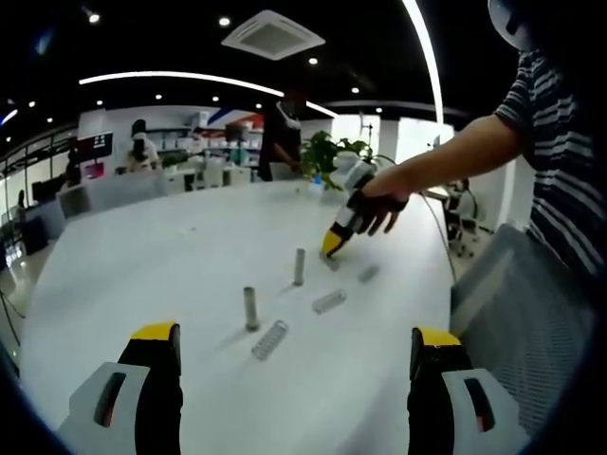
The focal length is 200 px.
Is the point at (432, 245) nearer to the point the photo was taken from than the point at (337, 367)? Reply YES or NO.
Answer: NO
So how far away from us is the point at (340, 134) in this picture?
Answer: I'd estimate 16.1 ft.
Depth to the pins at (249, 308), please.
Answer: Roughly 0.7 ft.
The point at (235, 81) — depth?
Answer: The camera is 10.6 ft from the point at (235, 81).
